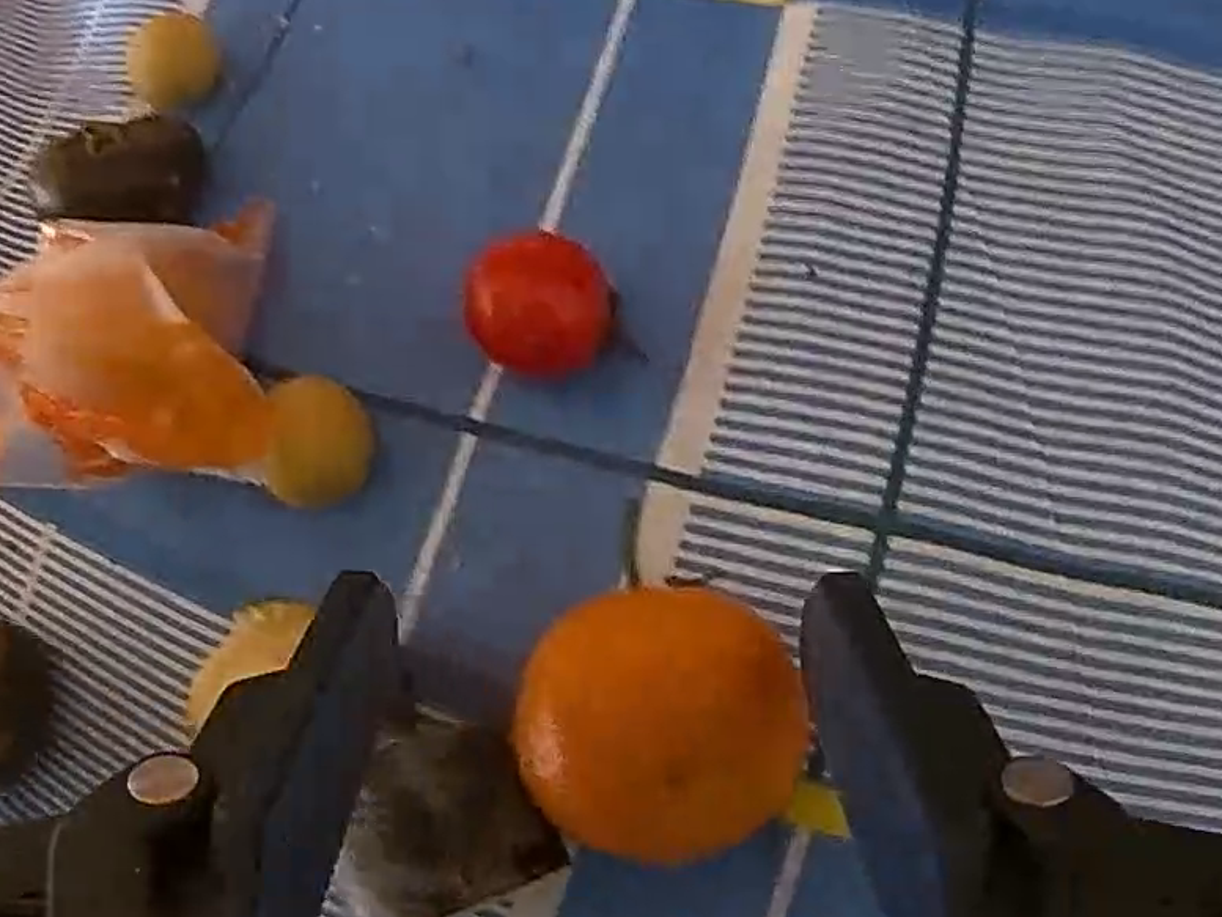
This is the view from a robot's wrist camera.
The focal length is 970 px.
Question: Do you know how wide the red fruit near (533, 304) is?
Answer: Approximately 1.0 inches

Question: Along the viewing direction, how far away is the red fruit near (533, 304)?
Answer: Approximately 6.6 inches

